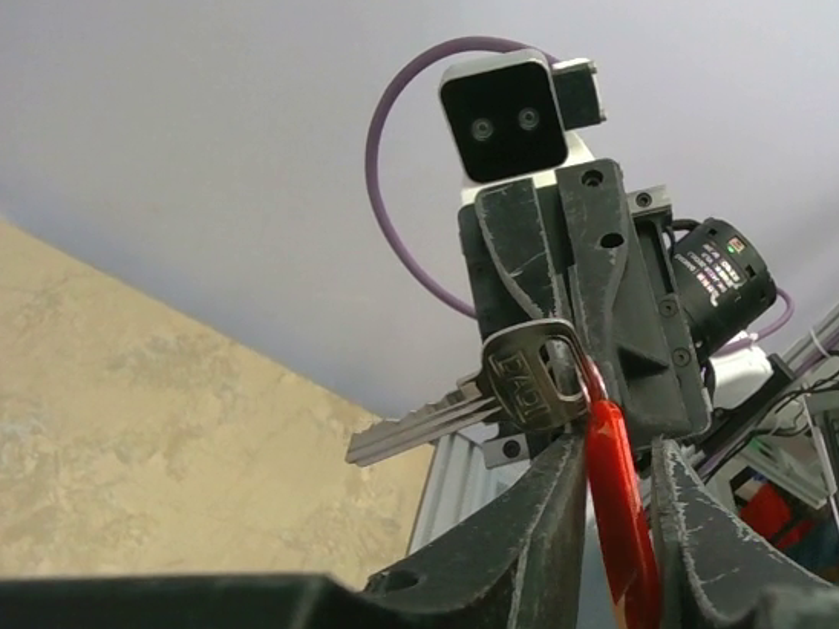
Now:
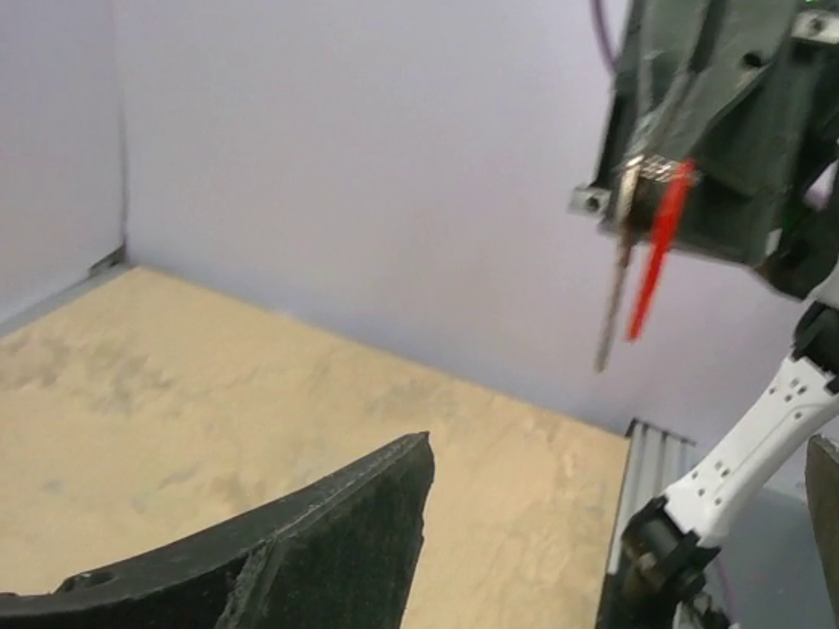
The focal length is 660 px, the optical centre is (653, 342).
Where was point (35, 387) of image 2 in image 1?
out of view
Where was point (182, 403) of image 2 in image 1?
out of view
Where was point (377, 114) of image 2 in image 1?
[216, 7]
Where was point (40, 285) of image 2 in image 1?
out of view
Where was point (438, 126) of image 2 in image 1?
[296, 49]
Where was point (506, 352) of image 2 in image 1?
[310, 325]
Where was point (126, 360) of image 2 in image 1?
out of view
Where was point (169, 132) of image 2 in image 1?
out of view
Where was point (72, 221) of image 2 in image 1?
out of view
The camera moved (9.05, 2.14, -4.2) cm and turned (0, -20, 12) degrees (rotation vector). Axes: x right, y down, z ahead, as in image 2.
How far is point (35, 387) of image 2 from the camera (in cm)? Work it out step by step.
Same point in image 1: out of view, so can't triangulate
Depth by eye ~ 67.2 cm
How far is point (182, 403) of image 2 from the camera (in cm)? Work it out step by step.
Same point in image 1: out of view, so can't triangulate
Depth by eye ~ 72.2 cm
